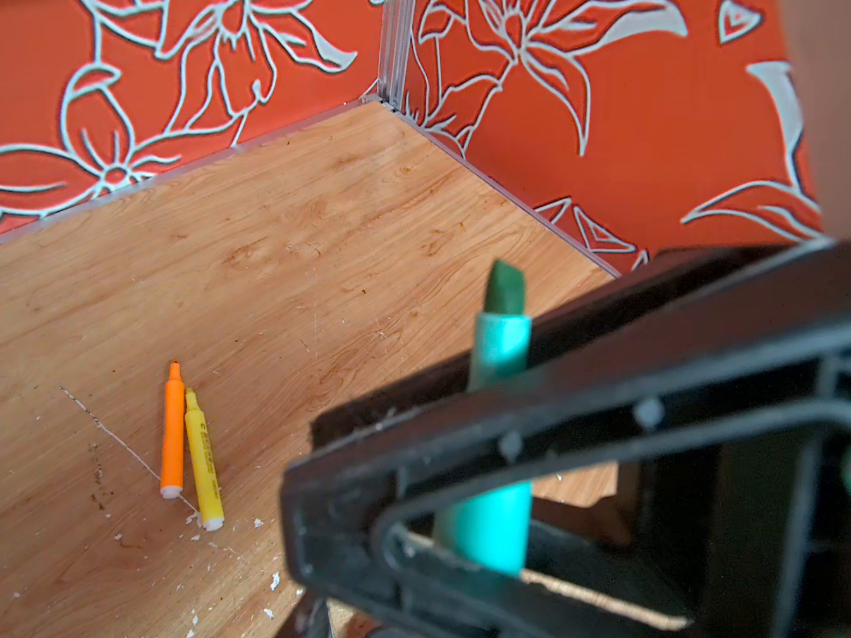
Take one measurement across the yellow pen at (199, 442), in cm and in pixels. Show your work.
Real span ≈ 12.1 cm
Opposite edges: (191, 389), (214, 530)
Apparent span = √((214 − 191)² + (530 − 389)²) = 143 px
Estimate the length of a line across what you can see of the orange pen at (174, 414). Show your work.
Real span ≈ 11.8 cm
Opposite edges: (170, 498), (177, 361)
Apparent span = √((177 − 170)² + (498 − 361)²) = 137 px
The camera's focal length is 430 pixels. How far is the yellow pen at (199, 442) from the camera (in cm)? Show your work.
Depth = focal length × real span ÷ apparent span = 430 × 12.1 ÷ 143 = 36.4 cm
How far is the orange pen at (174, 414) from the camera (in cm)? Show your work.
Depth = focal length × real span ÷ apparent span = 430 × 11.8 ÷ 137 = 37.0 cm
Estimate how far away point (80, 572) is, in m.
0.308
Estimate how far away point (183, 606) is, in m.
0.308
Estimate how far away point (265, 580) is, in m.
0.326
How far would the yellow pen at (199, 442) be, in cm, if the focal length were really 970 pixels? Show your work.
Depth = focal length × real span ÷ apparent span = 970 × 12.1 ÷ 143 = 82.1 cm
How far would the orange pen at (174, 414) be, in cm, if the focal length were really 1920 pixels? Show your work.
Depth = focal length × real span ÷ apparent span = 1920 × 11.8 ÷ 137 = 165.4 cm
